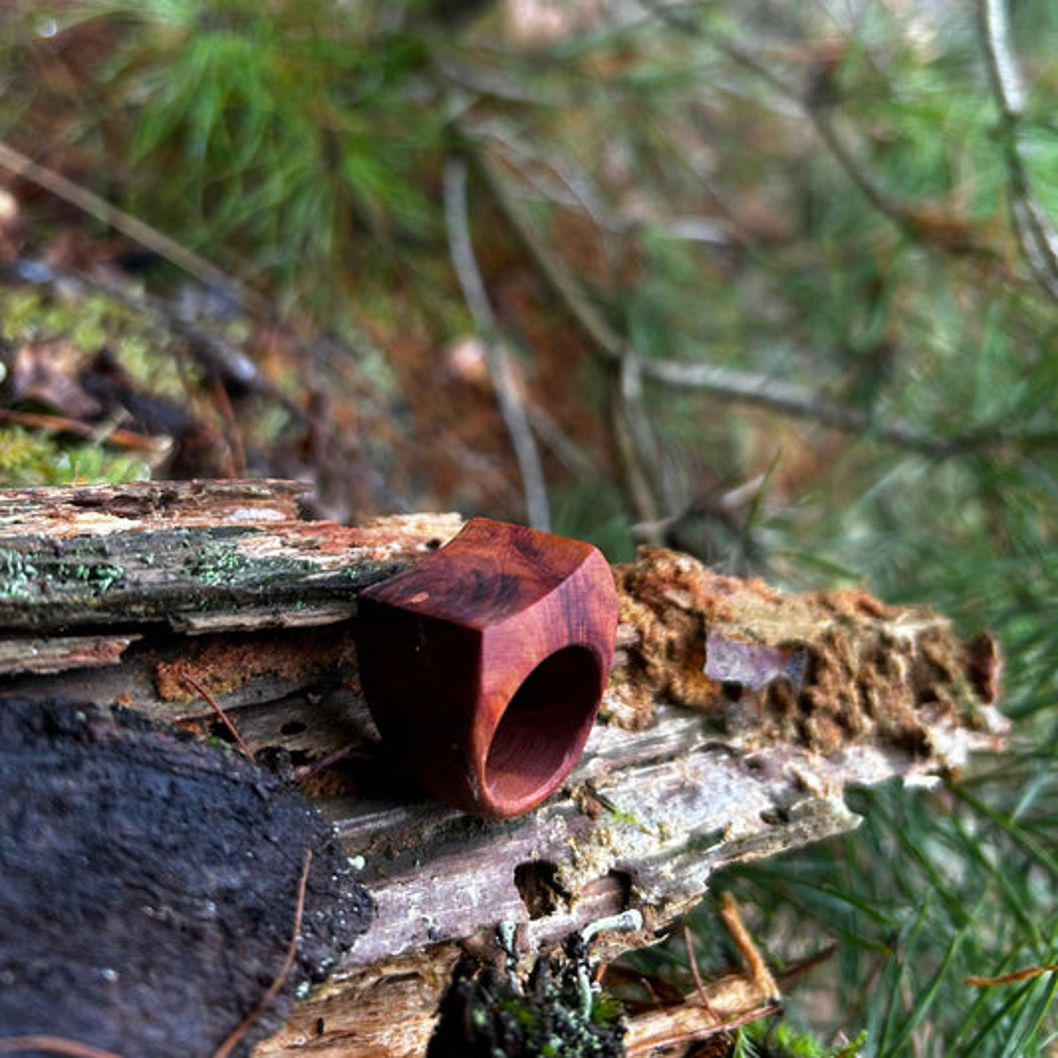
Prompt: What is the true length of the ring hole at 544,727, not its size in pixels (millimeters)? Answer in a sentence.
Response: Judging from the image, the ring hole at 544,727 is about 19mm long.

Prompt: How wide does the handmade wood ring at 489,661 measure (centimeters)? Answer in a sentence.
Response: The span of the handmade wood ring at 489,661 from edge to edge is 2.6cm.

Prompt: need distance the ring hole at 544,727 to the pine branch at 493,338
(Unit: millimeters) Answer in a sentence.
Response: The vector from the ring hole at 544,727 to the pine branch at 493,338 has a length of 138mm.

